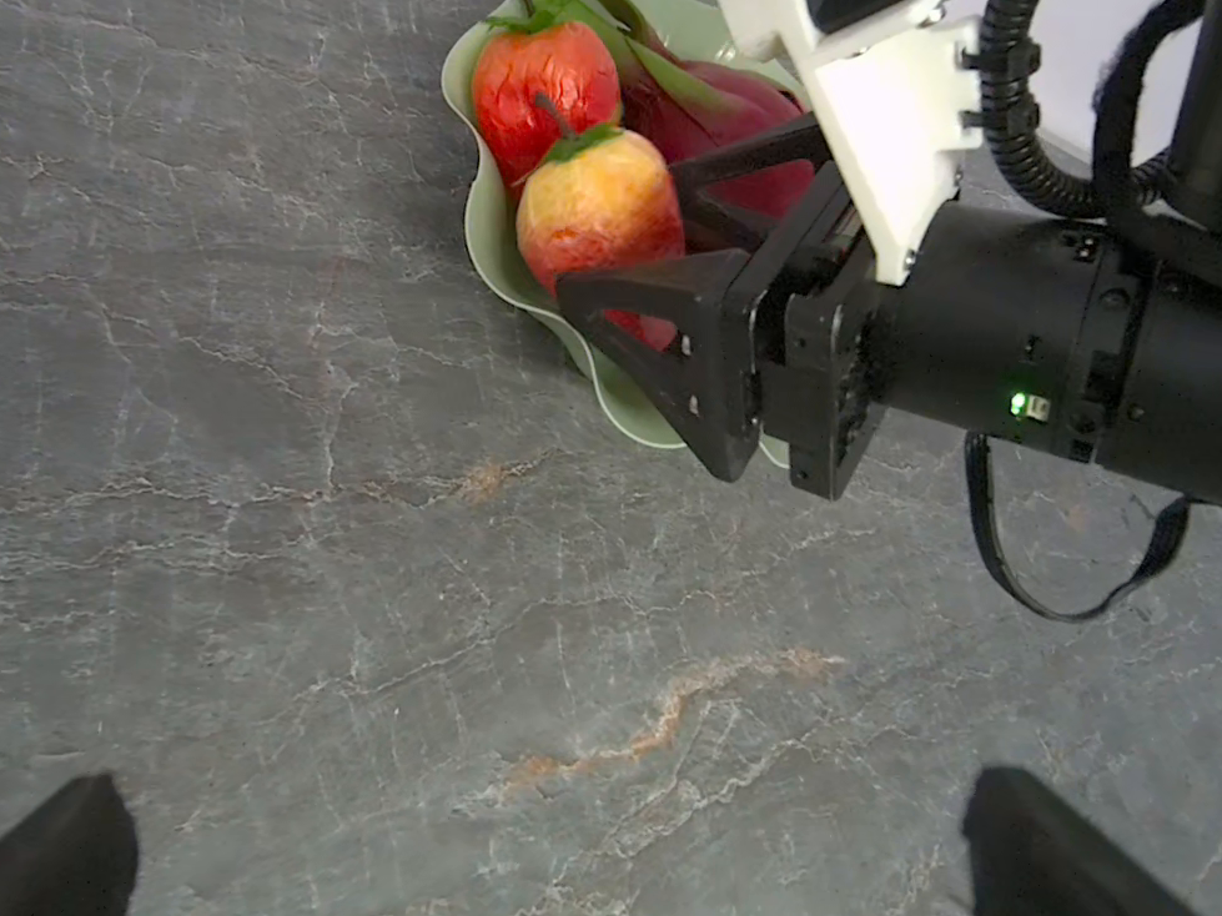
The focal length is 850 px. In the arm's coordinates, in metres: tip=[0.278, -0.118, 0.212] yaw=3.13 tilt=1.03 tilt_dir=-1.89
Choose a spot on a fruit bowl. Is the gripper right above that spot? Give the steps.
Fruit bowl: pixel (486, 232)
Going straight down, the gripper lands at: (208, 832)
Offset right in the picture ≈ 0.056 m
Offset up in the picture ≈ 0.180 m
Picture right, in the arm's axes = (cos(yaw), sin(yaw)) = (cos(3.13), sin(3.13)) = (-1.000, 0.012)
Picture up, in the arm's axes = (-sin(yaw), cos(yaw)) = (-0.012, -1.000)
Move = offset right × picture right + offset up × picture up = 0.056 × (-1.000, 0.012) + 0.180 × (-0.012, -1.000) = (-0.058, -0.179) m
New position = tip + move = (0.278, -0.118) + (-0.058, -0.179) = (0.220, -0.297) m
Length of the move = √((-0.058)² + (-0.179)²) = 0.188 m
Lined up (within 0.02 m)? 0.188 ≥ 0.02, so no
